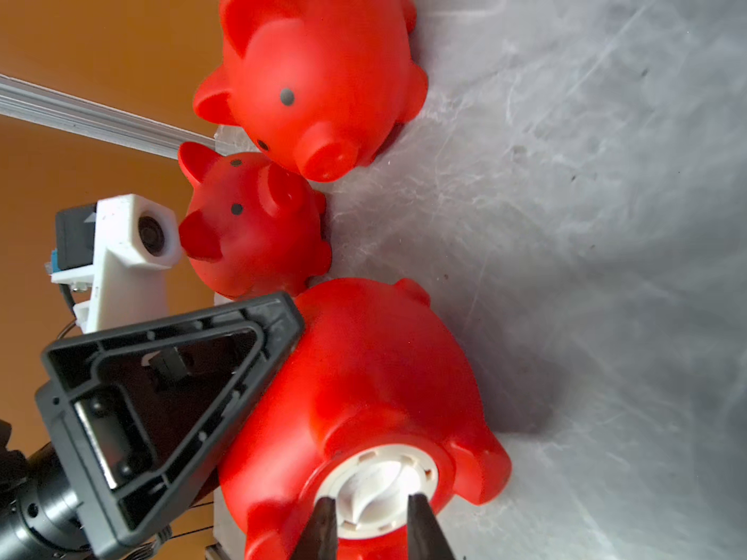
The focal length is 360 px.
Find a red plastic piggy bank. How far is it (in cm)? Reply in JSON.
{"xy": [317, 81], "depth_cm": 16.7}
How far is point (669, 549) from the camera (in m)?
0.109
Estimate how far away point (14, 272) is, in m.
0.552
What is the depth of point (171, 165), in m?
0.705
